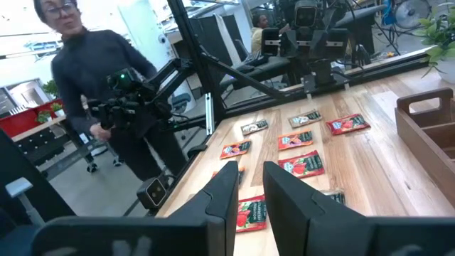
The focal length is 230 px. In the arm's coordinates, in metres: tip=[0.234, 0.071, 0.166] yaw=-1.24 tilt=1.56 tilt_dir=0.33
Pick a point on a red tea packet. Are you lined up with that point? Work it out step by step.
Red tea packet: pixel (352, 123)
Spot straight below the gripper: below the picture
Offset right in the picture ≈ 0.203 m
Offset up in the picture ≈ 0.356 m
Picture right, in the arm's axes = (cos(yaw), sin(yaw)) = (cos(-1.24), sin(-1.24)) = (0.325, -0.946)
Picture up, in the arm's axes = (-sin(yaw), cos(yaw)) = (0.946, 0.325)
Move = offset right × picture right + offset up × picture up = 0.203 × (0.325, -0.946) + 0.356 × (0.946, 0.325) = (0.403, -0.076) m
Target = tip + move = (0.234, 0.071) + (0.403, -0.076) = (0.637, -0.005) m
Length of the move = √(0.403² + (-0.076)²) = 0.410 m
Lined up (within 0.02 m)? 0.410 ≥ 0.02, so no
